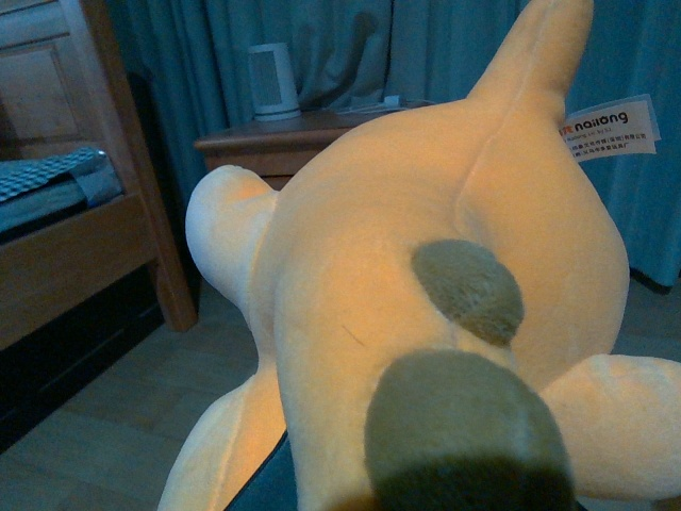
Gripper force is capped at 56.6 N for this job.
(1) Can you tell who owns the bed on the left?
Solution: No, the photo doesn't show who the bed belongs to.
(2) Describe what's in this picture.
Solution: A big yellow-orange plush toy with greenish patches fills the foreground of a bedroom, with a wooden bed frame on the left and a wooden table and teal curtains behind.
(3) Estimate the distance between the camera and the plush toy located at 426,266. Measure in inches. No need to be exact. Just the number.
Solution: 3
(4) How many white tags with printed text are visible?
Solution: There is one white tag with printed text.
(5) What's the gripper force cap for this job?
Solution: 56.6 N
